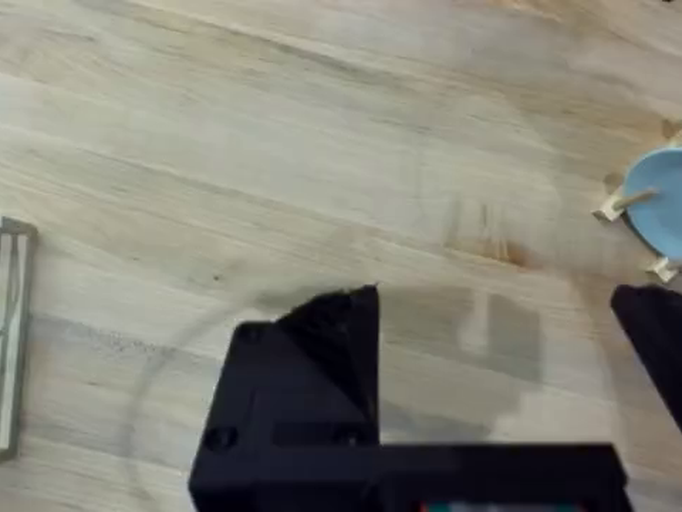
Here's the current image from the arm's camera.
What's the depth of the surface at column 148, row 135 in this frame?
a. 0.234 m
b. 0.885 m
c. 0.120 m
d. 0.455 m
d. 0.455 m
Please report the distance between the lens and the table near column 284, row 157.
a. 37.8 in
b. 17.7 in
b. 17.7 in
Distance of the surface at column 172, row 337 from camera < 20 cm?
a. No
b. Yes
a. No
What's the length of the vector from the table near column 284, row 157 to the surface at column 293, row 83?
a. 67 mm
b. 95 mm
a. 67 mm
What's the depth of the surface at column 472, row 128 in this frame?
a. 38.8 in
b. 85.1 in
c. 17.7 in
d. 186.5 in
c. 17.7 in
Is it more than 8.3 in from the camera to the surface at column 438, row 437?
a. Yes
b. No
a. Yes
